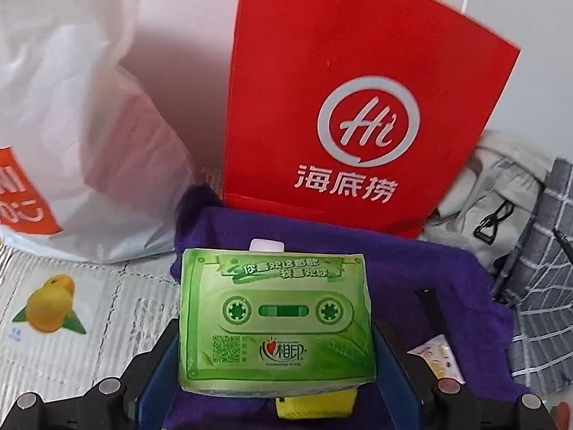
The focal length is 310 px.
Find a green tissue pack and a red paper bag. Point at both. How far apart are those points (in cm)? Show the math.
Green tissue pack: pixel (274, 312), depth ~ 10.3 cm
Red paper bag: pixel (358, 117), depth ~ 22.1 cm
Offset in the image plane ~ 13.9 cm
Depth offset = 22.1 - 10.3 = 11.8 cm
Distance = sqrt(offset in the image plane**2 + depth offset**2) = sqrt(13.9**2 + 11.8**2) = 18.2 cm
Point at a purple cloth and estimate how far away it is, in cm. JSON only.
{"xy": [459, 297], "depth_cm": 32.7}
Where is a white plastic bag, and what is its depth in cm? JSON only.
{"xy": [42, 87], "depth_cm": 11.4}
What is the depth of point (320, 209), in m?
0.303
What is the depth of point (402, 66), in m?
0.185
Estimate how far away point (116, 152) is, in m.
0.182
